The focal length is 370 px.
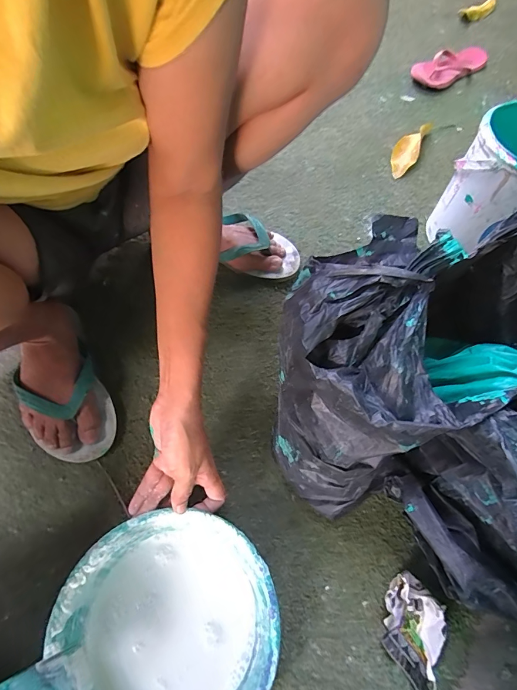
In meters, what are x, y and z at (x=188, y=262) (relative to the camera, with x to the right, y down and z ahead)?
(-0.067, -0.079, 0.353)

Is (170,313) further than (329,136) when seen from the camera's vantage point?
No

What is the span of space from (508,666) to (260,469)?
0.329 meters

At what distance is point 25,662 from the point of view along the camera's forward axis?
1.199 feet

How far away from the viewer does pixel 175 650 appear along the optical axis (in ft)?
1.171

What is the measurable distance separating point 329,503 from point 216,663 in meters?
0.184

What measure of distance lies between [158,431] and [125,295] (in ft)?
0.952

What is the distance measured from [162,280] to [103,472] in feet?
0.842

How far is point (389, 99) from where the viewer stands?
2.869 feet

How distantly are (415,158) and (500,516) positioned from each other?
2.303ft

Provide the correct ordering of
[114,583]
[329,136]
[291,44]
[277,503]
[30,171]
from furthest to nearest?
[329,136] > [277,503] > [114,583] > [291,44] > [30,171]

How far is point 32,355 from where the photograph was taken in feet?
1.571

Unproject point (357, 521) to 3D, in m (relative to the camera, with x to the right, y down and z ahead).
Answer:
(0.119, 0.211, 0.442)

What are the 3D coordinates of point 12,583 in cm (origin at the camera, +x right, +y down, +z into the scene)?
(-26.5, 25.7, 39.7)

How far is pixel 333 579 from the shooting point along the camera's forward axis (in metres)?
0.413

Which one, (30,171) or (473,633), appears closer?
(30,171)

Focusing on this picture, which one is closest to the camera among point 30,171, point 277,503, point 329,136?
point 30,171

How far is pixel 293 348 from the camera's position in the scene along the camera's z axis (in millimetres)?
310

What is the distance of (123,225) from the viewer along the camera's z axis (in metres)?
0.475

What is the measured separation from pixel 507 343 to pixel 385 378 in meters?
0.204

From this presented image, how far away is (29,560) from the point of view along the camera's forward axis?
16.13 inches

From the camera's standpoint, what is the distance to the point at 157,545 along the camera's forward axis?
0.393 m

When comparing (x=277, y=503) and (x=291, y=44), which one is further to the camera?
(x=277, y=503)
